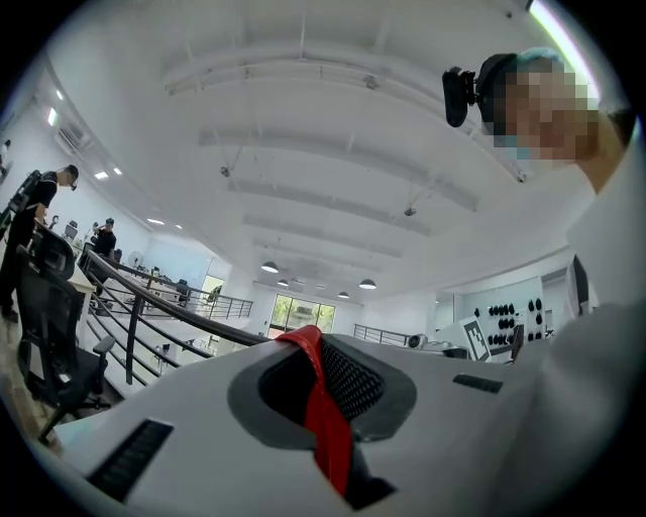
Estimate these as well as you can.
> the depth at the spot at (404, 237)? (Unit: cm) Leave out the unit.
446.9
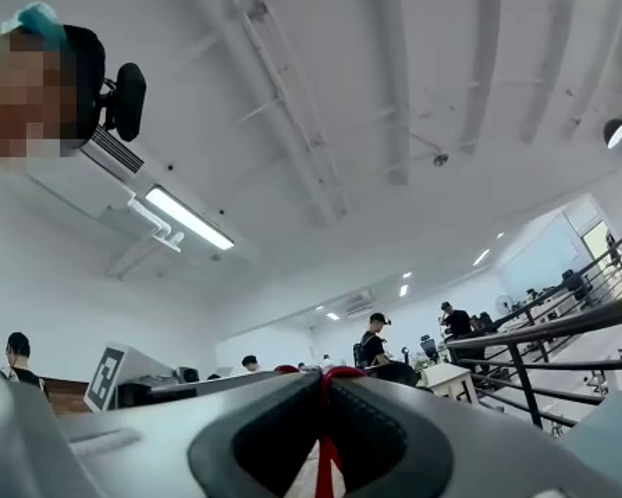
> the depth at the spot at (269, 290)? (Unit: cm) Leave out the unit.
367.9
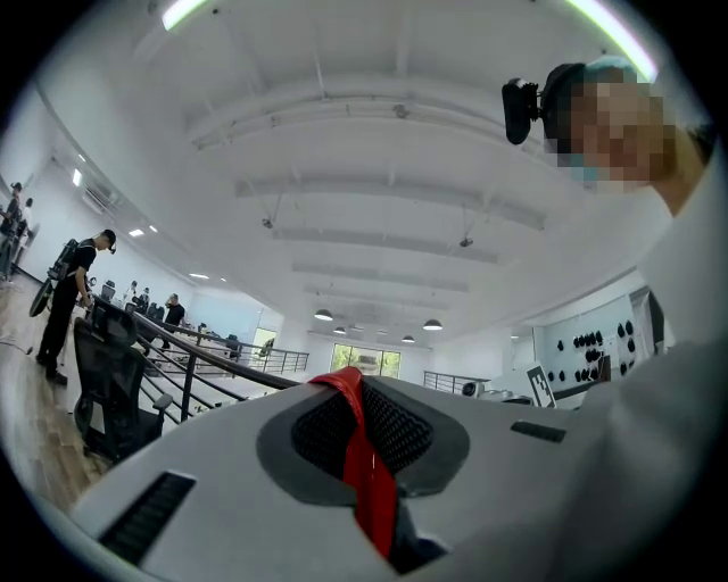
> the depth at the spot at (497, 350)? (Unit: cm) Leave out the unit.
379.6
